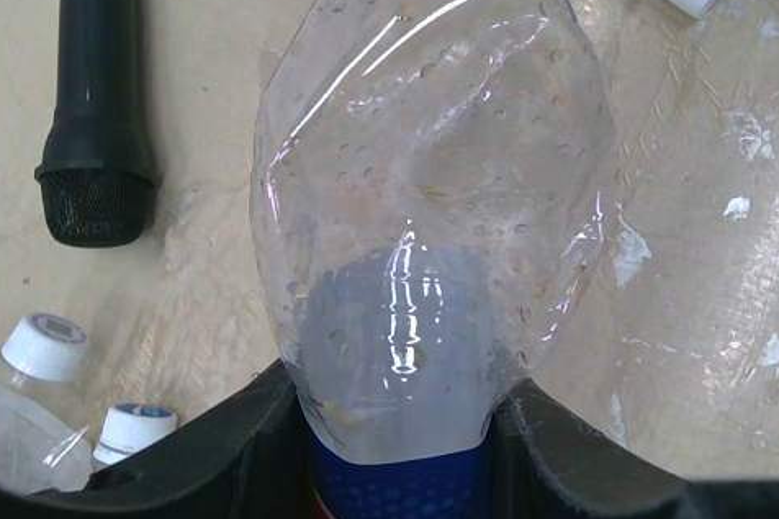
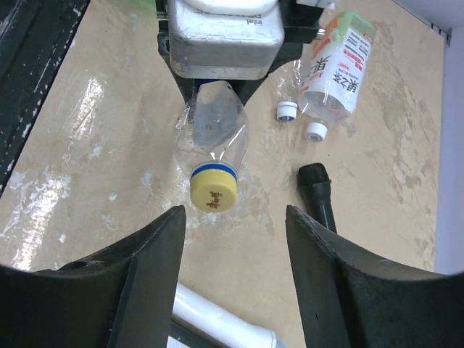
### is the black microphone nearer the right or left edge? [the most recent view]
Right

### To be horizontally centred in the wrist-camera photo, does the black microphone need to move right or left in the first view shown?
Right

